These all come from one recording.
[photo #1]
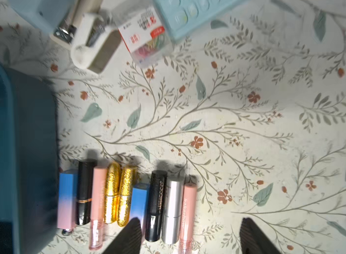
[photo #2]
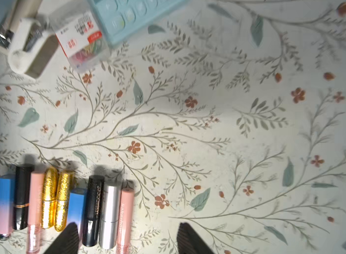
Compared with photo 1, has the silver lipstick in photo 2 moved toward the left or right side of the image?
left
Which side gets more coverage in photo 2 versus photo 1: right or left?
right
